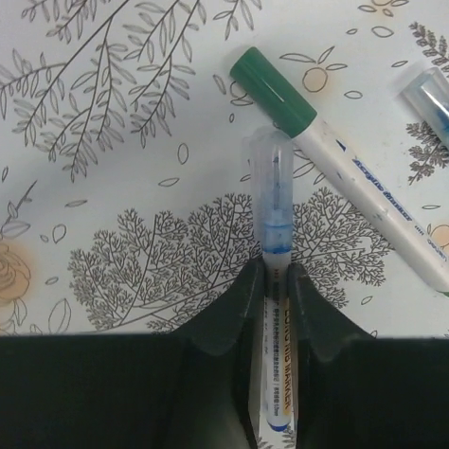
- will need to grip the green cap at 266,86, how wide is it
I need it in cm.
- 1.1 cm.
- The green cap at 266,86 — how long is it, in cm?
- 3.1 cm.
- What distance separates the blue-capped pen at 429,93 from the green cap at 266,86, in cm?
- 5.4 cm.
